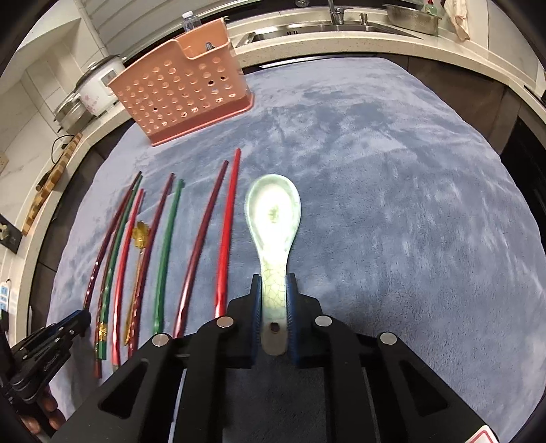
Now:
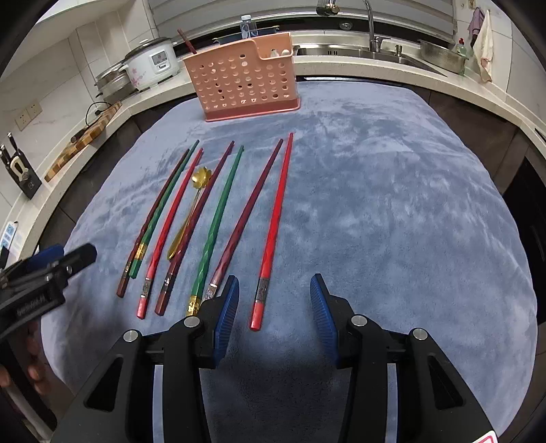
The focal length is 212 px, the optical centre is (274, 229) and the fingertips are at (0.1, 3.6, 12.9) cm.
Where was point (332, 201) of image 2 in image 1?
[295, 258]
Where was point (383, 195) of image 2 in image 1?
[369, 233]
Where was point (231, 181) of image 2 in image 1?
[170, 237]
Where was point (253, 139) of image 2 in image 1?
[194, 166]
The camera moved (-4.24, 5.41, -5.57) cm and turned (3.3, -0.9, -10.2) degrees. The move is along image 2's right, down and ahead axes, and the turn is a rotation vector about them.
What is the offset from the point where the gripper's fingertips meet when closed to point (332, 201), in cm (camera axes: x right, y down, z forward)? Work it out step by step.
In image 1: (295, 258)
Lens distortion: small
Corrected for the turn = (295, 258) rotated by (-3.3, 0.9, 10.2) degrees = (292, 274)
Shift in y = 274 − 201 = 73 px
Pixels from centre = 274 − 229 = 45 px
Depth = (focal length × move down − pixels from centre × move ahead) / shift = (212 × 5.41 − 45 × (-5.57)) / 73 = (1146.92 − (-250.65)) / 73 = 1397.57 / 73 = 19.1 cm
Right of the camera ≈ 5.4 cm
Down from the camera ≈ -2.6 cm
Offset = (right, down, depth) − fingertips = (5.4, -2.6, 19.1) − (0.1, 3.6, 12.9) = (5.3, -6.2, 6.2) cm
Between the fingers? no
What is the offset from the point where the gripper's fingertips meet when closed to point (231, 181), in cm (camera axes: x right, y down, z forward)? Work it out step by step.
In image 1: (170, 237)
Lens distortion: too large to triangulate
Estimated depth ≈ 22.9 cm
Right of the camera = (x − centre x) × depth / focal length = (231 − 274) × 22.9 / 212 = -4.6 cm
Down from the camera = (y − centre y) × depth / focal length = (181 − 229) × 22.9 / 212 = -5.2 cm
Offset = (right, down, depth) − fingertips = (-4.6, -5.2, 22.9) − (0.1, 3.6, 12.9) = (-4.7, -8.8, 10.0) cm
Between the fingers? no
